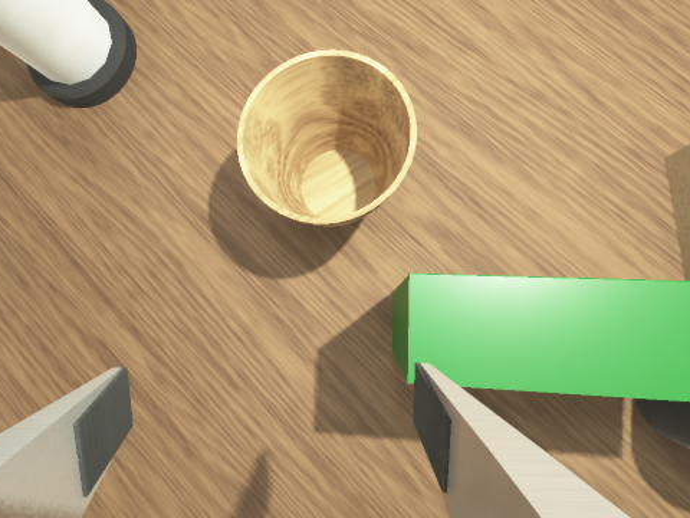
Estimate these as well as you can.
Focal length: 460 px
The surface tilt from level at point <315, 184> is 0 degrees.
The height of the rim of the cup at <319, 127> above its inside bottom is 9.7 centimetres.
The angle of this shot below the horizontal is 82 degrees.
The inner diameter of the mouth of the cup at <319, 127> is 9.0 centimetres.
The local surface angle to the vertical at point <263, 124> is 9 degrees.
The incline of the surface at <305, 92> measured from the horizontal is 80 degrees.
